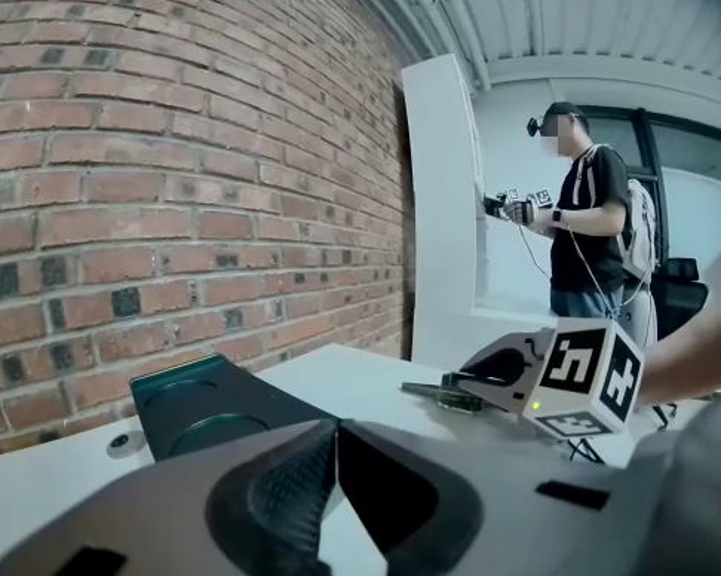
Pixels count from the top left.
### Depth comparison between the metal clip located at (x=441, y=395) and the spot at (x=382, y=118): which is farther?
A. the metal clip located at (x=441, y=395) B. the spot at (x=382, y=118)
B. the spot at (x=382, y=118)

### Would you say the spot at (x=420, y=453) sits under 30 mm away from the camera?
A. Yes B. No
B. No

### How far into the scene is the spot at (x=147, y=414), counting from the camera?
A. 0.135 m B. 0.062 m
A. 0.135 m

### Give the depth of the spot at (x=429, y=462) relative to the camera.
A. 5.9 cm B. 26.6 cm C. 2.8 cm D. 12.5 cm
A. 5.9 cm

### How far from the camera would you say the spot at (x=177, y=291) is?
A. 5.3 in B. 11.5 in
B. 11.5 in

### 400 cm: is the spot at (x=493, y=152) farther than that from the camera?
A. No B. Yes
A. No

